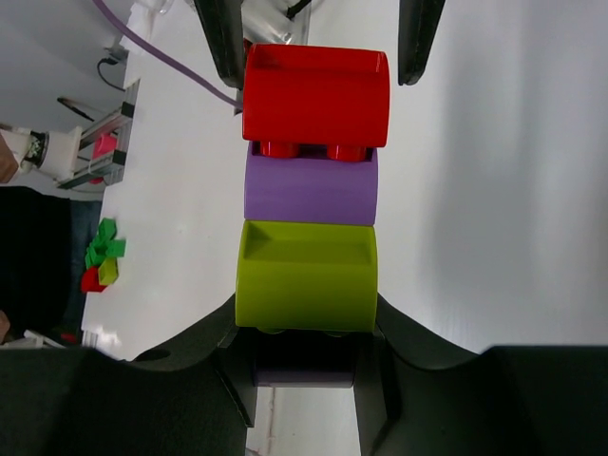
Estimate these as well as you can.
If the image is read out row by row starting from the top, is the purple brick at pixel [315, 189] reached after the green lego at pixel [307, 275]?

no

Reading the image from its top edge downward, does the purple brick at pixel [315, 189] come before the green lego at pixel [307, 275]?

yes

